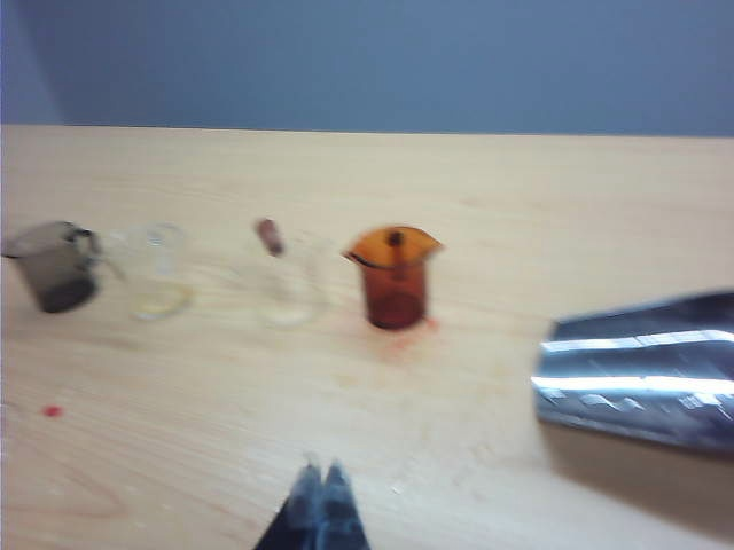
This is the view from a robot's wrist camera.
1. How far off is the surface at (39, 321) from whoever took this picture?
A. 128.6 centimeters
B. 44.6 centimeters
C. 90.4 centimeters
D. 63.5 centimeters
B
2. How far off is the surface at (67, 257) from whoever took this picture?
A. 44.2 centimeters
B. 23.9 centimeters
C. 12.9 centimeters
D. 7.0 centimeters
A
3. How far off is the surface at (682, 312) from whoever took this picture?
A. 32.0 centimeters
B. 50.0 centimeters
A
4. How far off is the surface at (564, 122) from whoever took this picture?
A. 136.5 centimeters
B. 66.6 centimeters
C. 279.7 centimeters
B
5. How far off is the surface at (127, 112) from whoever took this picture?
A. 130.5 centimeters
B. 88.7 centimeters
B
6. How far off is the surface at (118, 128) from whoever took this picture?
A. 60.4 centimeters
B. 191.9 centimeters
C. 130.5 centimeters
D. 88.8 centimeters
D
